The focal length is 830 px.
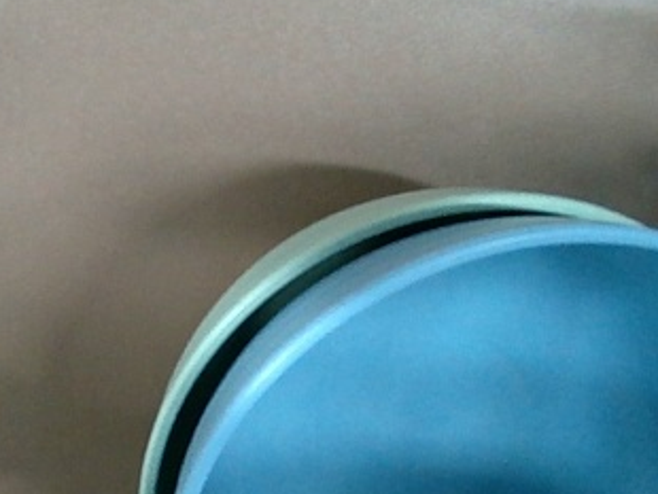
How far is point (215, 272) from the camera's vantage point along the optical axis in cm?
20.4

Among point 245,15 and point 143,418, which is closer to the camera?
point 245,15

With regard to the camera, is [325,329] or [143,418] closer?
[325,329]

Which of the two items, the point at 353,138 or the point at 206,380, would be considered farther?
the point at 353,138

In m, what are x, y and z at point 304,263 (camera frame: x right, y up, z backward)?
(-0.005, -0.004, -0.167)

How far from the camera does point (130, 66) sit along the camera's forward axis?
0.18 meters

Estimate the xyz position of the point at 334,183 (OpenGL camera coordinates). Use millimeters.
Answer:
(1, 15, -204)

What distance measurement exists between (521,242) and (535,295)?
1.92 inches

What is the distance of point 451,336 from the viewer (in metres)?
0.19

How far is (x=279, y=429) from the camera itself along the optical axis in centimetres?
18.6

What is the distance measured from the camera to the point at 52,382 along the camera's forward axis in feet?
0.67

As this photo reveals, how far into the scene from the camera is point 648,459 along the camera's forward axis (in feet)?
0.65

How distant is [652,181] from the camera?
0.731 feet

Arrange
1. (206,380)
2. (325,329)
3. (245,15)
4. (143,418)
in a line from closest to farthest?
(325,329) → (206,380) → (245,15) → (143,418)

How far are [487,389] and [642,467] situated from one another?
0.04 m

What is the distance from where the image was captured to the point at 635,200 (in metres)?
0.22

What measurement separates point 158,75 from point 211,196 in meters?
0.03

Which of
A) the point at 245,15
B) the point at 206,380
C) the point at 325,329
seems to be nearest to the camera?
the point at 325,329

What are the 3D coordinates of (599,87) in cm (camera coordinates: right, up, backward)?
(6.5, 3.9, -21.2)

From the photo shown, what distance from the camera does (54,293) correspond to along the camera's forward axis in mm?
197

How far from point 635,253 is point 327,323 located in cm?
7.0

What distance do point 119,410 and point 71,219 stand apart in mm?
53

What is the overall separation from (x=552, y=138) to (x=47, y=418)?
14.7 cm
